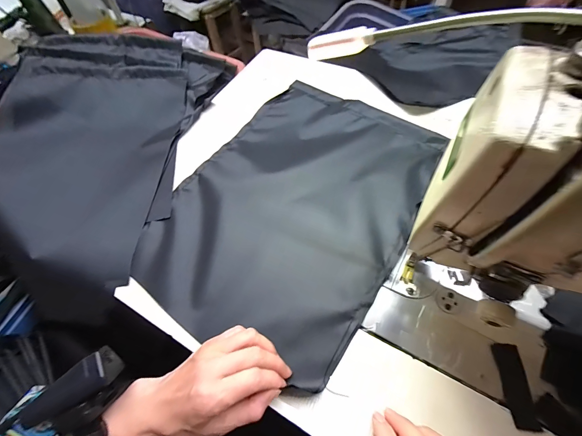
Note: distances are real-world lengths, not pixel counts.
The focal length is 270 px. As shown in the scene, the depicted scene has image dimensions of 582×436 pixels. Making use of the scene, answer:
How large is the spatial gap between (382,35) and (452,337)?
29.0 cm

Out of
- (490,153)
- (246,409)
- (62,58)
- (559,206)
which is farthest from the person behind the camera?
(62,58)

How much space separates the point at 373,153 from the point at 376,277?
0.191m

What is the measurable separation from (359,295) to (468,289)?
132 mm

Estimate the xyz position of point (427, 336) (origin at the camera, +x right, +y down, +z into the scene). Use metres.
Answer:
(0.146, 0.127, 0.287)

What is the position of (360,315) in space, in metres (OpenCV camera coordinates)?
(0.078, 0.108, 0.300)

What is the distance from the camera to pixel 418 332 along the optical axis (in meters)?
0.290

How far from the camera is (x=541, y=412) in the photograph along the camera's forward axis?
24.8cm

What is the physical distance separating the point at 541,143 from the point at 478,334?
9.71 inches

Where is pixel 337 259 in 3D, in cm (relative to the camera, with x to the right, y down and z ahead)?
(5.7, 5.0, 32.7)

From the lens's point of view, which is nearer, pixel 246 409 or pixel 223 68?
pixel 246 409

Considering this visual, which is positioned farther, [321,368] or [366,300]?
[366,300]

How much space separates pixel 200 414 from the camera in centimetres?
21.7

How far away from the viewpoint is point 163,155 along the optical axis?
17.21 inches

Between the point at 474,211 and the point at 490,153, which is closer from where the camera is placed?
the point at 490,153

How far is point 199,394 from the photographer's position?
0.219m

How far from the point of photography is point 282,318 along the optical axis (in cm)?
29.9

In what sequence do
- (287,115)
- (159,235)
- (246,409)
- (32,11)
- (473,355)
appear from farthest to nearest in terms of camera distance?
(32,11) > (287,115) > (159,235) > (473,355) > (246,409)

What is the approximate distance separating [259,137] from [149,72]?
0.280m

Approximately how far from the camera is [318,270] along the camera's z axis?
319mm

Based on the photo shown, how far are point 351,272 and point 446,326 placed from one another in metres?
0.112

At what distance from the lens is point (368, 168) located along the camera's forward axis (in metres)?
0.395

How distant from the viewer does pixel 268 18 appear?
122.7cm
